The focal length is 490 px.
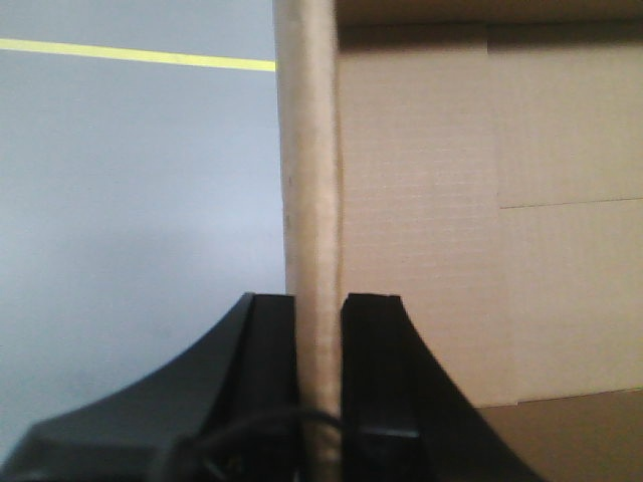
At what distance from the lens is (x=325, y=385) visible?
88 mm

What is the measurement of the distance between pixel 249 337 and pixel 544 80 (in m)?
0.31

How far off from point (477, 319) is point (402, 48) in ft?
0.58

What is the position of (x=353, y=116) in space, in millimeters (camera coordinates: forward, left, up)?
(313, -27, 65)

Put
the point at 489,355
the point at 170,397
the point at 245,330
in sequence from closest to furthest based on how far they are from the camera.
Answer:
the point at 170,397 → the point at 245,330 → the point at 489,355

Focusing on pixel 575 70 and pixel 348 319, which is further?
pixel 575 70

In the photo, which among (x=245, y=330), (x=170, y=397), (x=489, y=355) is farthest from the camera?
(x=489, y=355)

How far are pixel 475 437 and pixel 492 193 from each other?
0.28 meters

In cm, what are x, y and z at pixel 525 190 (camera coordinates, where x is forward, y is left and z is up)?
(32.7, -14.1, 1.9)

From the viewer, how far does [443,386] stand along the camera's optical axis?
8.2 cm

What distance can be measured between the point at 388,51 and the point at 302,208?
0.26 metres

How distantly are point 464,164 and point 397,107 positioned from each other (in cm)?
5.6

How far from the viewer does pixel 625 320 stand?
0.33 m

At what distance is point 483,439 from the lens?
69mm

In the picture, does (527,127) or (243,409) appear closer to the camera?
(243,409)

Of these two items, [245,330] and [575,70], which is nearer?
[245,330]

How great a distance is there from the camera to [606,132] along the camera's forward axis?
0.34 meters

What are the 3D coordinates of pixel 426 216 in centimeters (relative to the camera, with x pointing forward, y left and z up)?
(31.0, -7.2, 0.2)

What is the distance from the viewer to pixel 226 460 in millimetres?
72

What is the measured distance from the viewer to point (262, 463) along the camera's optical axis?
80 mm

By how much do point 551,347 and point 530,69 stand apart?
182 millimetres

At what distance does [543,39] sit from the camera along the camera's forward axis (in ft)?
1.10

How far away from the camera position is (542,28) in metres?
0.34
